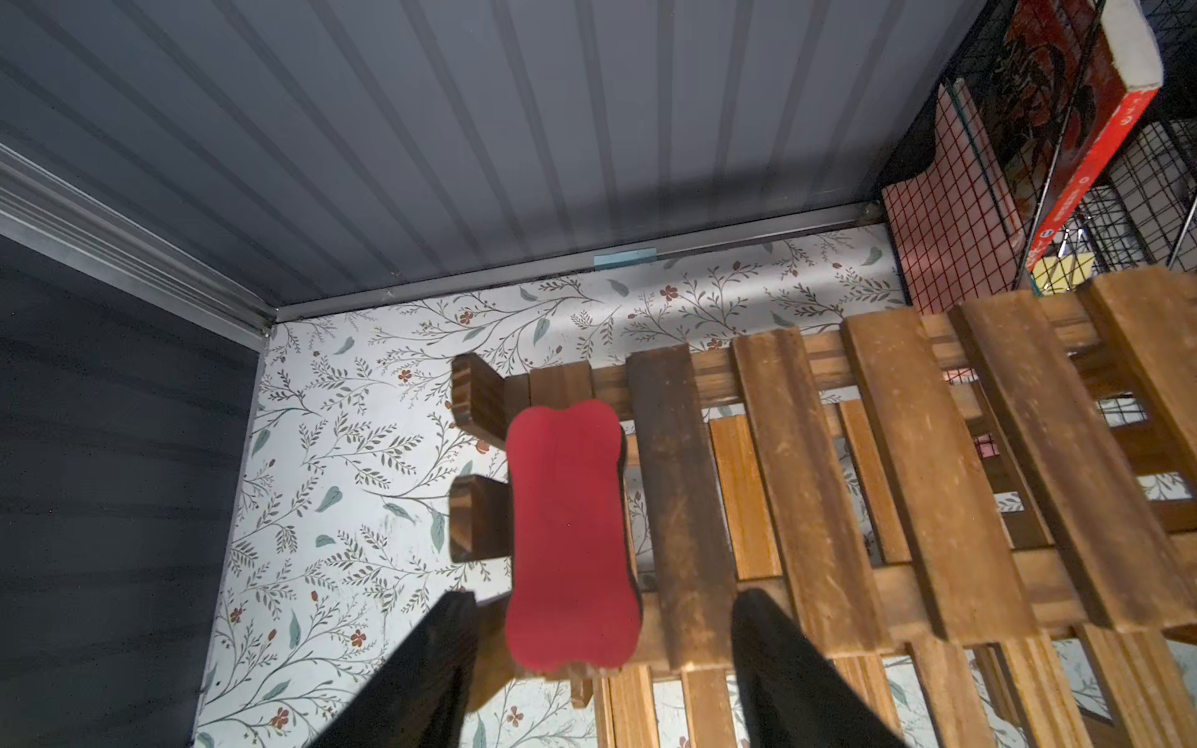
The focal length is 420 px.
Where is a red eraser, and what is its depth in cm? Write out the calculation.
Position in the image: (575, 598)
Edge pixels: (513, 540), (624, 532)
Size in pixels = √((624 − 513)² + (540 − 532)²) = 111 px
Physical size ≈ 3.3 cm
Depth = focal length × physical size ÷ size in pixels = 420 × 3.3 ÷ 111 = 12.5 cm
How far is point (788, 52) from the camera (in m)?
0.328
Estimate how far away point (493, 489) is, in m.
0.137
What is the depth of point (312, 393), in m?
0.492
